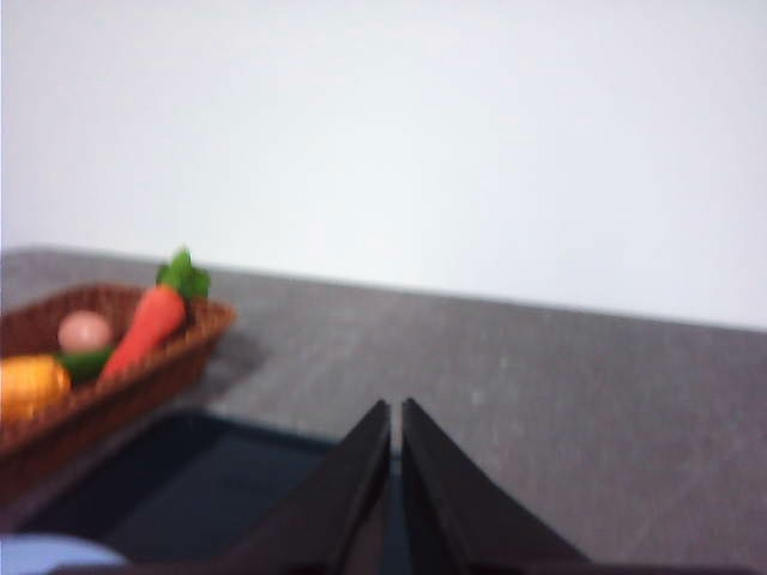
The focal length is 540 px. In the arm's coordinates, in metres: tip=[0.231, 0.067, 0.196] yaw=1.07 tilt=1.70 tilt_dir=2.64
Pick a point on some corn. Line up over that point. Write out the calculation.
Corn: at (29, 385)
Going straight down, the gripper lands: below the image
Error right in the image ≈ -0.276 m
Error up in the image ≈ 0.265 m
Image right, in the arm's axes = (cos(yaw), sin(yaw)) = (cos(1.07), sin(1.07)) = (0.480, 0.877)
Image up, in the arm's axes = (-sin(yaw), cos(yaw)) = (-0.877, 0.480)
Move = error right * image right + error up * image up = -0.276 * (0.480, 0.877) + 0.265 * (-0.877, 0.480) = (-0.365, -0.115) m
Goal = tip + move = (0.231, 0.067) + (-0.365, -0.115) = (-0.134, -0.048) m
Length of the move = sqrt((-0.365)^2 + (-0.115)^2) = 0.383 m
Lined up before moving (within 0.02 m)? 0.383 >= 0.02, so no
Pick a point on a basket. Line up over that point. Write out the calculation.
Basket: at (108, 382)
Going straight down, the gripper lands: below the image
Error right in the image ≈ -0.206 m
Error up in the image ≈ 0.247 m
Image right, in the arm's axes = (cos(yaw), sin(yaw)) = (cos(1.07), sin(1.07)) = (0.480, 0.877)
Image up, in the arm's axes = (-sin(yaw), cos(yaw)) = (-0.877, 0.480)
Move = error right * image right + error up * image up = -0.206 * (0.480, 0.877) + 0.247 * (-0.877, 0.480) = (-0.315, -0.062) m
Goal = tip + move = (0.231, 0.067) + (-0.315, -0.062) = (-0.084, 0.005) m
Length of the move = sqrt((-0.315)^2 + (-0.062)^2) = 0.321 m
Lined up before moving (within 0.02 m)? 0.321 >= 0.02, so no
